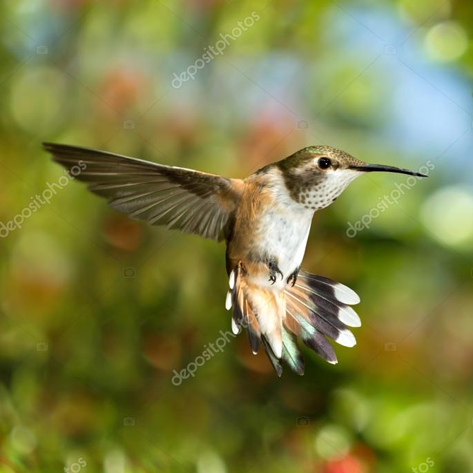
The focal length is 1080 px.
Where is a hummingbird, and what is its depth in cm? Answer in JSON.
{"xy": [248, 235], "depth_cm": 24.1}
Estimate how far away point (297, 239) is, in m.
0.230
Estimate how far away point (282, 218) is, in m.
0.233
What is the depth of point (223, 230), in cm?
25.7
